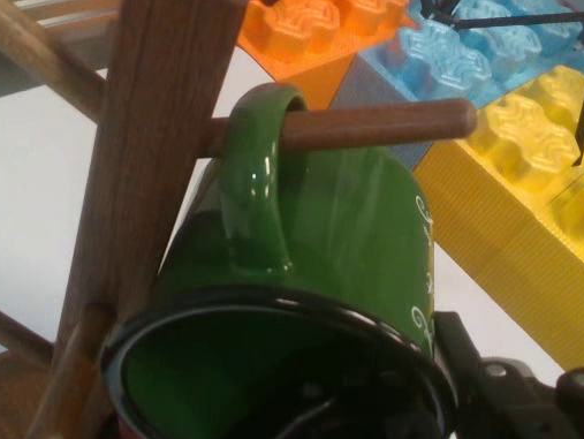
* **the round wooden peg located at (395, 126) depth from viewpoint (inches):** 6
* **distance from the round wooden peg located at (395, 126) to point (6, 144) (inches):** 15
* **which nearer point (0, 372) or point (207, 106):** point (207, 106)
